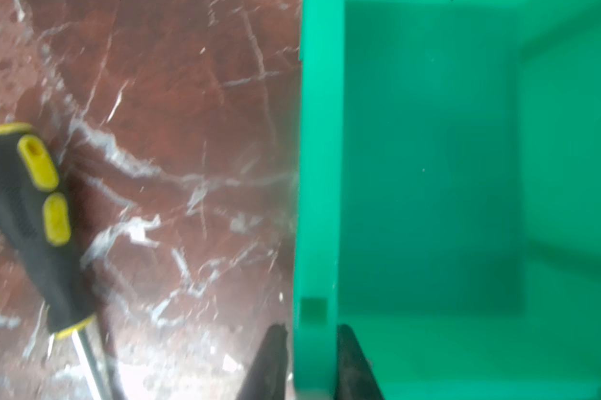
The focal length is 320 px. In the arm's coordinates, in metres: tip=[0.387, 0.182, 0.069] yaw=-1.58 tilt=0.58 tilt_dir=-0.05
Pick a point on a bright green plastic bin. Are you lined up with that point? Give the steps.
Bright green plastic bin: pixel (536, 245)
Where the gripper would land: (302, 339)
Gap right in the picture ≈ 0.108 m
Gap up in the picture ≈ 0.017 m
Picture right, in the arm's axes = (cos(yaw), sin(yaw)) = (cos(-1.58), sin(-1.58)) = (-0.009, -1.000)
Picture up, in the arm's axes = (-sin(yaw), cos(yaw)) = (1.000, -0.009)
Move = gap right × picture right + gap up × picture up = 0.108 × (-0.009, -1.000) + 0.017 × (1.000, -0.009) = (0.016, -0.108) m
New position = tip + move = (0.387, 0.182) + (0.016, -0.108) = (0.403, 0.074) m
Distance to move = √(0.016² + (-0.108)²) = 0.109 m
Lined up (within 0.02 m)? 0.109 ≥ 0.02, so no
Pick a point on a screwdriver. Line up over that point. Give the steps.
Screwdriver: pixel (21, 183)
Where the gripper would land: (302, 339)
Gap right in the picture ≈ -0.110 m
Gap up in the picture ≈ 0.044 m
Picture right, in the arm's axes = (cos(yaw), sin(yaw)) = (cos(-1.58), sin(-1.58)) = (-0.009, -1.000)
Picture up, in the arm's axes = (-sin(yaw), cos(yaw)) = (1.000, -0.009)
Move = gap right × picture right + gap up × picture up = -0.110 × (-0.009, -1.000) + 0.044 × (1.000, -0.009) = (0.045, 0.110) m
New position = tip + move = (0.387, 0.182) + (0.045, 0.110) = (0.432, 0.292) m
Distance to move = √(0.045² + 0.110²) = 0.119 m
Lined up to begin with (within 0.02 m)? 0.119 ≥ 0.02, so no
